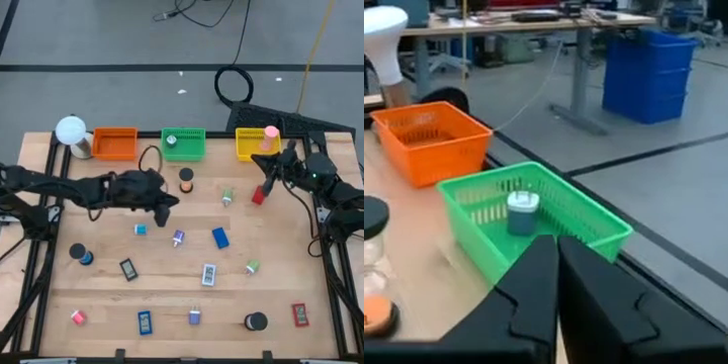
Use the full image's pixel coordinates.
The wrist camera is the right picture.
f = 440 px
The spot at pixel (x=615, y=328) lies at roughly 0.06 meters from the camera.
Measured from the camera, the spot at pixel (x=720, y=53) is 5.57 meters away.
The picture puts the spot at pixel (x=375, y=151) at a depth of 0.63 meters.
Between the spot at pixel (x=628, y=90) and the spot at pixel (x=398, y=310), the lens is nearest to the spot at pixel (x=398, y=310).
